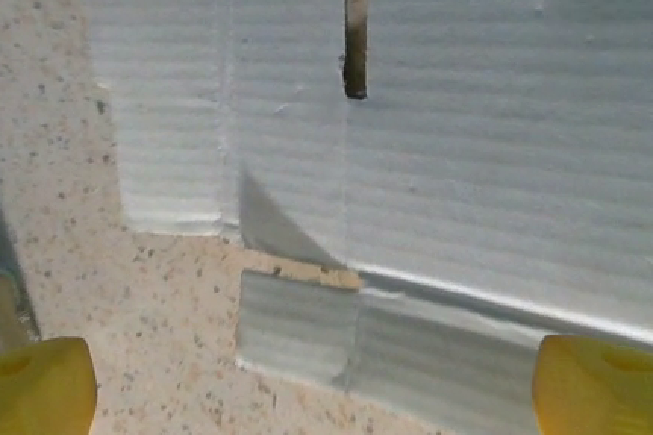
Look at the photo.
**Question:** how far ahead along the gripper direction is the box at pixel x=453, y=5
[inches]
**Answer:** 1.9 in.

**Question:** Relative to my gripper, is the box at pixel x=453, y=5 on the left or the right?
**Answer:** Right.

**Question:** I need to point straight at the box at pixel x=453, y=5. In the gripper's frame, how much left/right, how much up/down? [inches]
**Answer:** 1.1 in to the right; 1.8 in up.

